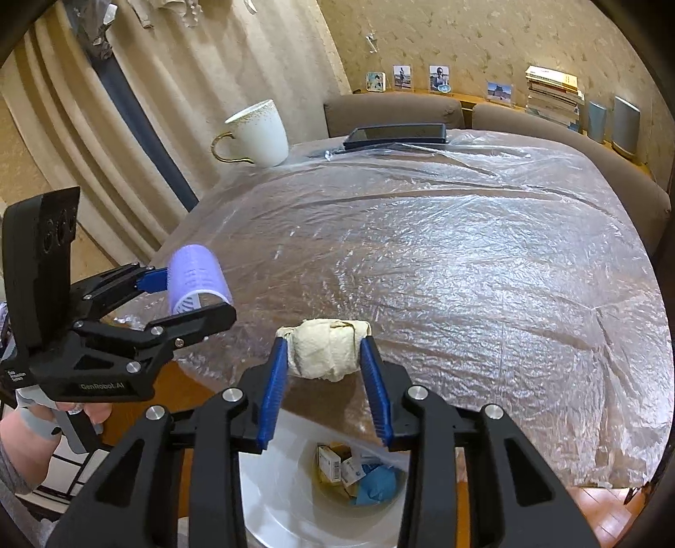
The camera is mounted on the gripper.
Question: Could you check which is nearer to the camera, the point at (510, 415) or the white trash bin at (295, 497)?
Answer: The point at (510, 415) is the nearer one.

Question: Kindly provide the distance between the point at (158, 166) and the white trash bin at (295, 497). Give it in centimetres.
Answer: Close to 144 cm.

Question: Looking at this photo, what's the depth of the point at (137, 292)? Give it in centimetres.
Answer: The depth is 17 cm.

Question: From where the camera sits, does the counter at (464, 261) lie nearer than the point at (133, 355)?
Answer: nope

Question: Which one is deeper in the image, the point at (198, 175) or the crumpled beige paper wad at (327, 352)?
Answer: The point at (198, 175) is farther.

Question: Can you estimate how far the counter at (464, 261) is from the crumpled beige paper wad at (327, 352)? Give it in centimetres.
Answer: Roughly 14 cm in a straight line.

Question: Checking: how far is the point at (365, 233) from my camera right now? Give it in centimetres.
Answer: The camera is 24 cm from the point at (365, 233).

